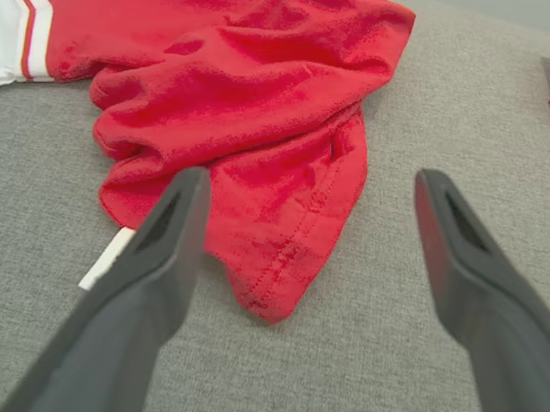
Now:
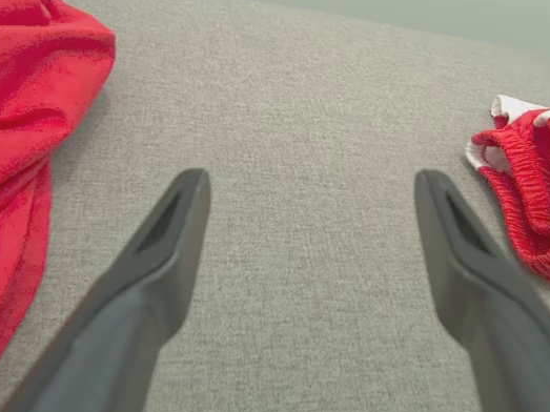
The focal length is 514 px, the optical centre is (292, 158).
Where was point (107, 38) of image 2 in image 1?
[410, 17]
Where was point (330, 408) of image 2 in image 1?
out of view
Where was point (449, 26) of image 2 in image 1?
out of view
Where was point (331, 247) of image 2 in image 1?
out of view
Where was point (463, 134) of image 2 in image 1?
out of view
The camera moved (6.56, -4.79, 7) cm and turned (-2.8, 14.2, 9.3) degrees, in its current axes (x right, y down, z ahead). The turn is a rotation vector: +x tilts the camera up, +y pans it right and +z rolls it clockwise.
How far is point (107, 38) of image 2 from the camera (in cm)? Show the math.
Same point in image 1: (410, 17)
Lens distortion: small
Corrected for the turn = (410, 17) rotated by (2.8, -14.2, -9.3) degrees = (256, -14)
Parallax in x = 256 − 107 = 149 px
Pixels from centre = 256 − 292 = -36 px
Depth = (focal length × move right − pixels from centre × move ahead) ÷ parallax = (514 × 6.56 − (-36) × 7) ÷ 149 = (3371.84 − (-252)) ÷ 149 = 3623.84 ÷ 149 = 24.3 cm
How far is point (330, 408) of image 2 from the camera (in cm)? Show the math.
Same point in image 1: out of view, so can't triangulate
Depth ≈ 18.7 cm
